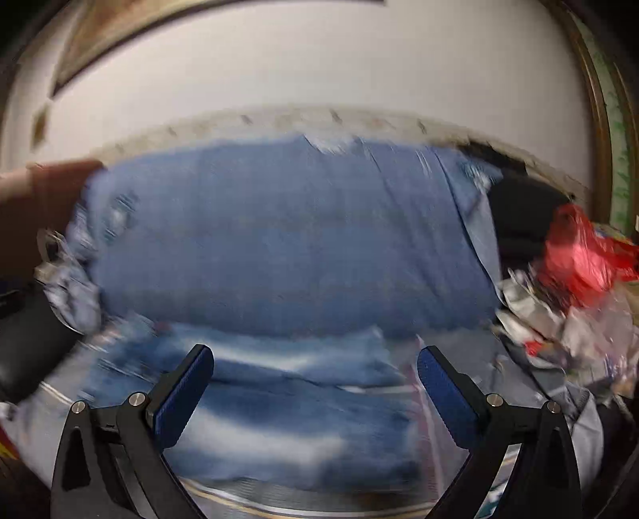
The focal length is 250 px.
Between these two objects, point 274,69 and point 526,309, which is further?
point 274,69

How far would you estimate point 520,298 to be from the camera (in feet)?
1.416

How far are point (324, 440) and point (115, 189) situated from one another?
32.21 inches

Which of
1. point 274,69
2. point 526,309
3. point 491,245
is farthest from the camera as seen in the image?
point 274,69

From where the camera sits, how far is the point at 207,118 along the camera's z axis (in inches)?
26.06

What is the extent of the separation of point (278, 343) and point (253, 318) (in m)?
0.101

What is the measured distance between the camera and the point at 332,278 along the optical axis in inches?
20.40

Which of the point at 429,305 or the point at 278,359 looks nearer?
the point at 278,359

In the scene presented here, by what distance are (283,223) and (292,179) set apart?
0.338 feet

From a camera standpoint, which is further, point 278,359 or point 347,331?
point 347,331

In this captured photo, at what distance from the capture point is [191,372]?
0.082 metres

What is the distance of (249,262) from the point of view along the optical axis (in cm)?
52.2

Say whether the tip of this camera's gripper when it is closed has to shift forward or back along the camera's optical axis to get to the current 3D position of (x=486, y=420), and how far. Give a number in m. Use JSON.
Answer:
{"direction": "back", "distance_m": 0.077}

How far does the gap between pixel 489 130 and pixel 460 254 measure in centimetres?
60.8

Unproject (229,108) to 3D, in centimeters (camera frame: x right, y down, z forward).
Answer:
(-29.1, -55.9, 65.1)

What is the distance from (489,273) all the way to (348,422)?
483 mm

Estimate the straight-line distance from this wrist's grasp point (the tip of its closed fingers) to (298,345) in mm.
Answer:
339

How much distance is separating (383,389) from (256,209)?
1.427 ft

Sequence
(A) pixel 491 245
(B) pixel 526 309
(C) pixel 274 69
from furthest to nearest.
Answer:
(C) pixel 274 69
(A) pixel 491 245
(B) pixel 526 309

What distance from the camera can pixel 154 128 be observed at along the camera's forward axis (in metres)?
0.661

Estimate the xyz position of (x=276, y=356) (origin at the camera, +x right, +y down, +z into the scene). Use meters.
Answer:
(-0.071, 0.148, 0.424)

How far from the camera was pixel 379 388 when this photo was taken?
344 mm

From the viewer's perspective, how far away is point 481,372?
13.39 inches

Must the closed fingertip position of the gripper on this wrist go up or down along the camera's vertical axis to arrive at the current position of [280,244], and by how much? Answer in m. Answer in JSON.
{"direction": "up", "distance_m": 0.101}

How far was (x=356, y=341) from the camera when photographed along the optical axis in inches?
17.70

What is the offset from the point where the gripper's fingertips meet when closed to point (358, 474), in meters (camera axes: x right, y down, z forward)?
(0.049, 0.202, 0.089)

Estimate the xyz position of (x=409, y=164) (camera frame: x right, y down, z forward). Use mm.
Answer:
(223, -264, 515)
